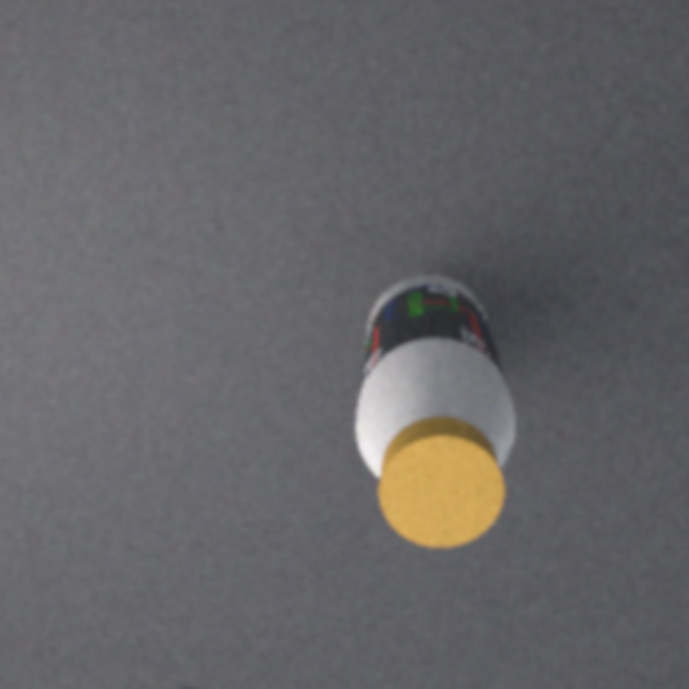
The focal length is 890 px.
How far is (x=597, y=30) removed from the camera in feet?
1.004

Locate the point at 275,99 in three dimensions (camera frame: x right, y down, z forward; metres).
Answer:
(-0.024, -0.082, 0.318)

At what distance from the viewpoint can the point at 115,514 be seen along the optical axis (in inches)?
14.57

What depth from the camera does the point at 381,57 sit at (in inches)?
12.29

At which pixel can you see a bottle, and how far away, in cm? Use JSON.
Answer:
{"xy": [434, 411], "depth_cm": 22.4}

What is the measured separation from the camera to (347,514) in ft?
1.193

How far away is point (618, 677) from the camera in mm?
380

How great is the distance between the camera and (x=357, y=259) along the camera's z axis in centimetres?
33.2

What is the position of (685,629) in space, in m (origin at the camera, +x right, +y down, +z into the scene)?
(0.148, 0.123, 0.371)

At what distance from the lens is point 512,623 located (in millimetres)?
375

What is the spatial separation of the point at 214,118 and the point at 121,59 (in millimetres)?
36

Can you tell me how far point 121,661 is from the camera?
1.289 ft
